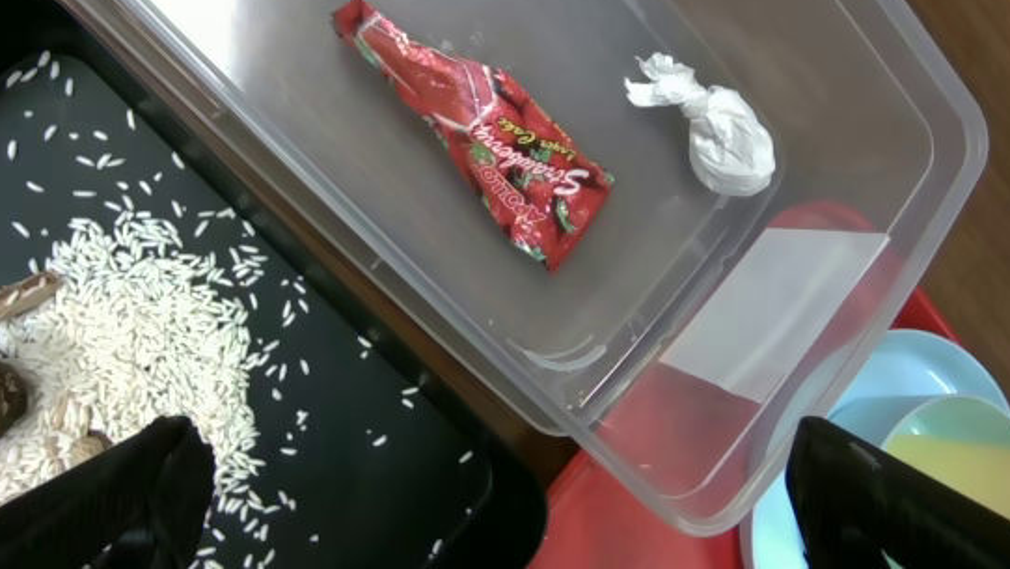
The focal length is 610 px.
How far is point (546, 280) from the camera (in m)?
0.27
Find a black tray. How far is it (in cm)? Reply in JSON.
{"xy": [369, 402], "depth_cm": 24.7}
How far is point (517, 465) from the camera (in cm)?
24.3
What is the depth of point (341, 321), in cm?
24.5
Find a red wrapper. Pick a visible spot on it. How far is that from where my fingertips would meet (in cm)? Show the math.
Where the fingertips would meet: pixel (494, 449), depth ≈ 9.5 cm
Red wrapper: pixel (470, 133), depth ≈ 25.2 cm
Forward = object depth − fingertip depth = 25.2 − 9.5 = 15.7 cm
Right of the fingertips ≈ -1.1 cm
Down from the fingertips ≈ -7.6 cm
Straight-line distance = √(forward² + right² + down²) = √(15.7² + (-1.1)² + (-7.6)²) = 17.5 cm
